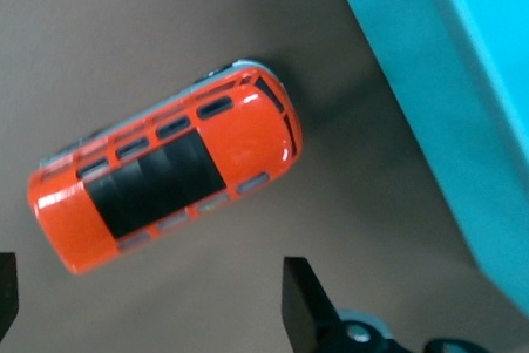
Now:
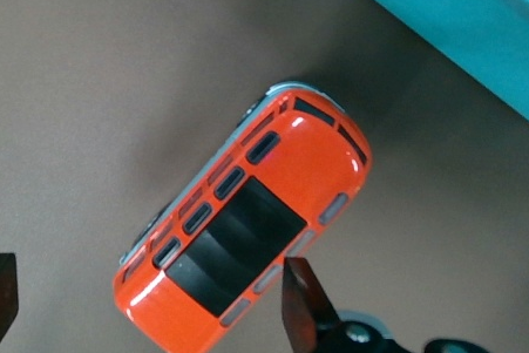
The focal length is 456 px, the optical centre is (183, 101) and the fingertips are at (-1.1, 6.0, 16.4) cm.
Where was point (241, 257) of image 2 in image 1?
[158, 195]
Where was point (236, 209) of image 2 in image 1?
[170, 152]
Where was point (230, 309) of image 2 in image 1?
[131, 237]
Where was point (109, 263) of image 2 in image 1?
[29, 161]
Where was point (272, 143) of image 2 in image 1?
[224, 107]
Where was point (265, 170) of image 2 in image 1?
[209, 128]
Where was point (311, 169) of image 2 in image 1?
[248, 142]
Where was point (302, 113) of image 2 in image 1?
[259, 91]
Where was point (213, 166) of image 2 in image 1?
[162, 108]
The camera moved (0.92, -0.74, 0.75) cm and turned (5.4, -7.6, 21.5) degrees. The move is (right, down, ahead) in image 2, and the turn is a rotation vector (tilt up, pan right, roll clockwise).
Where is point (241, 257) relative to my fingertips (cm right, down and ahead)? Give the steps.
In image 1: (158, 195)
Lens distortion: small
Without the rotation = (158, 195) rotated by (-5.4, 7.6, -21.5) degrees = (263, 232)
Disparity in y = 232 - 257 = -25 px
Pixels from centre = 232 - 101 = 131 px
Depth = (focal length * move down - pixels from centre * move ahead) / disparity = (456 * (-0.74) - 131 * 0.75) / (-25) = (-337.44 - 98.25) / (-25) = -435.69 / (-25) = 17.4 cm
Right of the camera = (x - centre x) * depth / focal length = (241 - 183) * 17.4 / 456 = 2.2 cm
Down from the camera = (y - centre y) * depth / focal length = (257 - 101) * 17.4 / 456 = 6.0 cm
Offset = (right, down, depth) - fingertips = (2.2, 6.0, 17.4) - (-1.1, 6.0, 16.4) = (3.3, 0.0, 1.0) cm
Would the fingertips close on that exact spot? maybe
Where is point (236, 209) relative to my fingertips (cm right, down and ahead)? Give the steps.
In image 1: (170, 152)
Lens distortion: small
Without the rotation = (170, 152) rotated by (-5.4, 7.6, -21.5) degrees = (258, 186)
Disparity in y = 186 - 209 = -23 px
Pixels from centre = 186 - 101 = 85 px
Depth = (focal length * move down - pixels from centre * move ahead) / disparity = (456 * (-0.74) - 85 * 0.75) / (-23) = (-337.44 - 63.75) / (-23) = -401.19 / (-23) = 17.4 cm
Right of the camera = (x - centre x) * depth / focal length = (236 - 183) * 17.4 / 456 = 2.0 cm
Down from the camera = (y - centre y) * depth / focal length = (209 - 101) * 17.4 / 456 = 4.1 cm
Offset = (right, down, depth) - fingertips = (2.0, 4.1, 17.4) - (-1.1, 6.0, 16.4) = (3.1, -1.9, 1.0) cm
Would the fingertips close on that exact spot? maybe
